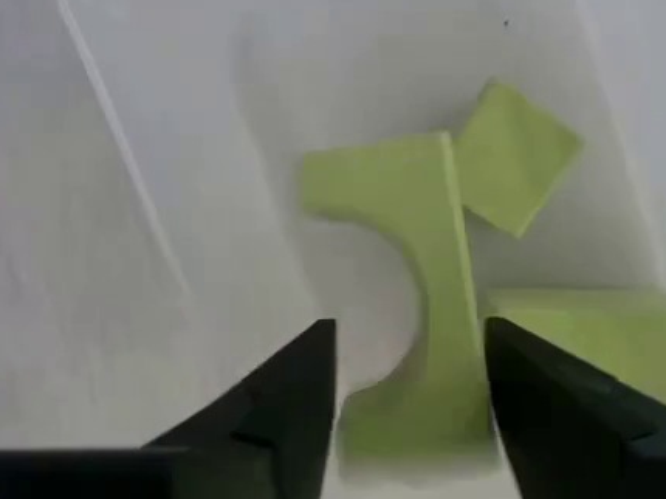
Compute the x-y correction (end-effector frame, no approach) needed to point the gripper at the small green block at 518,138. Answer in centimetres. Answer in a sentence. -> The move is 3 cm to the right and 4 cm up.
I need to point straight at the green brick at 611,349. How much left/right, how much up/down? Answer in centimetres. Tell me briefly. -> Roughly 5 cm to the right and 1 cm down.
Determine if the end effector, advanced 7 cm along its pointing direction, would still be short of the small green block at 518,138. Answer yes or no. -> No.
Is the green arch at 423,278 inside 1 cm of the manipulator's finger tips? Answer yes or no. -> No.
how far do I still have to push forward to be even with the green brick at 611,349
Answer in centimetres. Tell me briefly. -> 2 cm in the pointing direction.
